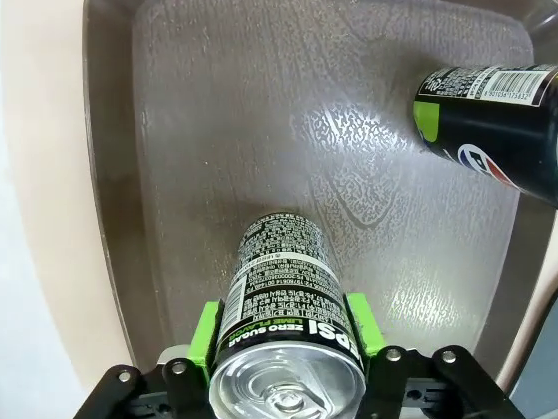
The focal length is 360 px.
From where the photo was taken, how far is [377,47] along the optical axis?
0.581 ft

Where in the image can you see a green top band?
[426, 120]

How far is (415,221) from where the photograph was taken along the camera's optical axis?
214 millimetres

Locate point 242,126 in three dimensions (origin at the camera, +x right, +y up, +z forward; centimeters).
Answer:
(-2.0, 4.5, 19.0)

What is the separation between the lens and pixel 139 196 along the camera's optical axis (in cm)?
20.0

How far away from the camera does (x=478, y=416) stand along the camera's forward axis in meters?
0.068

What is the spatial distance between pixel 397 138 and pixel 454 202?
5.9cm

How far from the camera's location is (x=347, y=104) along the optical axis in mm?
188

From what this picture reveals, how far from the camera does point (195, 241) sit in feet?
0.698

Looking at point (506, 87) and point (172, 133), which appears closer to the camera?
point (506, 87)

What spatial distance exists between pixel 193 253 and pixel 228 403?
0.124m

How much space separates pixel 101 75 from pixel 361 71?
0.448 feet

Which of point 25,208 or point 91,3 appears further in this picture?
point 25,208

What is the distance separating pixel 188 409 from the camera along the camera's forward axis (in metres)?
0.078

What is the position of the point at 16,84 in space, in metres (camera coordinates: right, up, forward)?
(-0.163, 0.078, 0.173)

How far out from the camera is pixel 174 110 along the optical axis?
185mm

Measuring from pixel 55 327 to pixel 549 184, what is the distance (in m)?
0.315

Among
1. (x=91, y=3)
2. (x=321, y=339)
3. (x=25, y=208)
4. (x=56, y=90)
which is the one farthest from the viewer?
(x=25, y=208)
